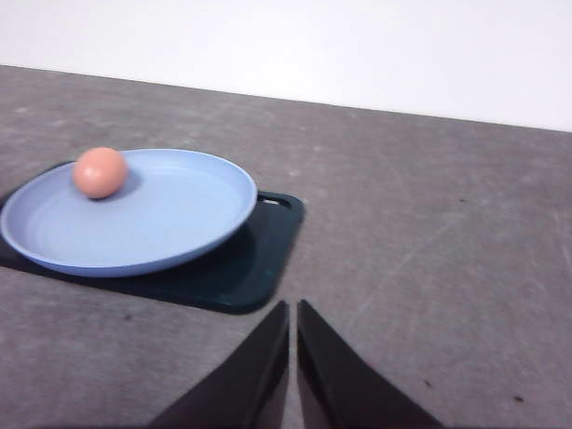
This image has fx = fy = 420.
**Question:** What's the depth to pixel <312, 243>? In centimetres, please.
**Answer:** 37.2

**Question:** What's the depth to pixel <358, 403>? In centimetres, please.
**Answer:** 7.2

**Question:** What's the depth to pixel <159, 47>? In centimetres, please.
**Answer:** 74.0

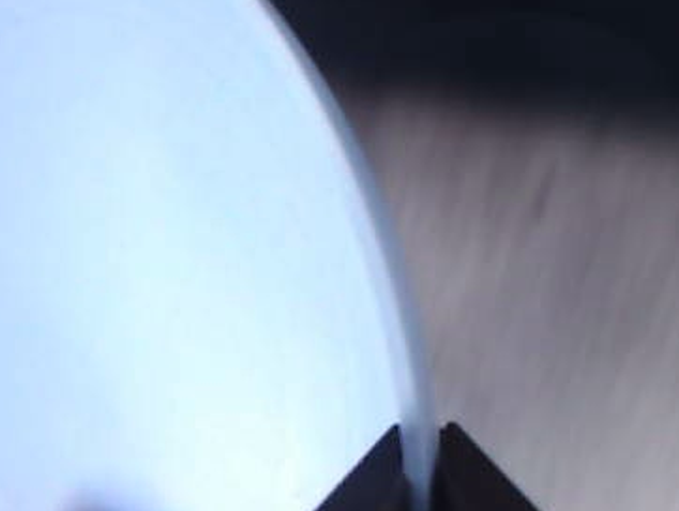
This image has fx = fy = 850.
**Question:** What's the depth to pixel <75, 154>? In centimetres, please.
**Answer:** 16.9

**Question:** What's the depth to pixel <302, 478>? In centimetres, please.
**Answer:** 14.5

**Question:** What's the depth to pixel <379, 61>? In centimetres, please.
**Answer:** 22.7

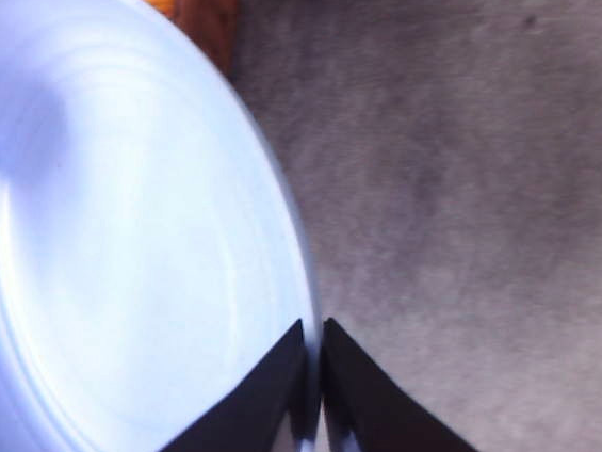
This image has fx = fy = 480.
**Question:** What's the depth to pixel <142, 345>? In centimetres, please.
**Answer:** 17.5

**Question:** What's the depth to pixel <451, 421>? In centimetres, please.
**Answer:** 21.8

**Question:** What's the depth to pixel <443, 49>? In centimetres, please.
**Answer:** 23.0

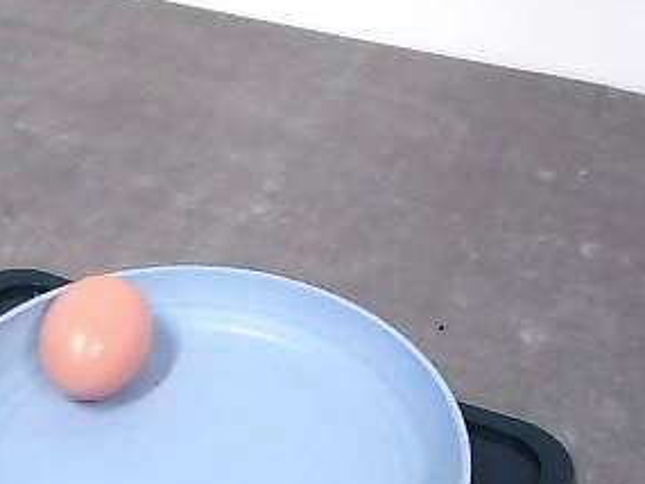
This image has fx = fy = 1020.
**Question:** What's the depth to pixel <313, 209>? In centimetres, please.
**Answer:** 55.4

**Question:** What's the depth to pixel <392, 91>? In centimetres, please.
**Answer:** 67.9

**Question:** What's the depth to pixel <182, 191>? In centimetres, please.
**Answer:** 55.5

